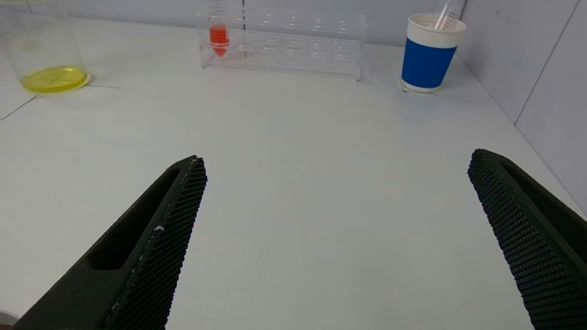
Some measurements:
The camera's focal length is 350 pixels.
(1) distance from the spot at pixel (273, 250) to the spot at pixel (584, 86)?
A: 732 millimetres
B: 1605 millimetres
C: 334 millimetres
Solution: C
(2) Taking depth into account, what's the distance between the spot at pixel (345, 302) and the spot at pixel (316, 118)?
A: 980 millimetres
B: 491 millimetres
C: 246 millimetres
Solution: C
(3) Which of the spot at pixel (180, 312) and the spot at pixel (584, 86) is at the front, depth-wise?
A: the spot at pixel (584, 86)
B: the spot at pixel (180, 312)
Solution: B
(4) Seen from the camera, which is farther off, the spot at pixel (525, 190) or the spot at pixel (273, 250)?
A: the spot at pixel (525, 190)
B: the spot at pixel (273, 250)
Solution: B
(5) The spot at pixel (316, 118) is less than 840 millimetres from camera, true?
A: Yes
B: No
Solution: A
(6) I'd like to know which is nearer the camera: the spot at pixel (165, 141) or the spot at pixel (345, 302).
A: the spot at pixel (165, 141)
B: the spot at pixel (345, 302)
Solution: B
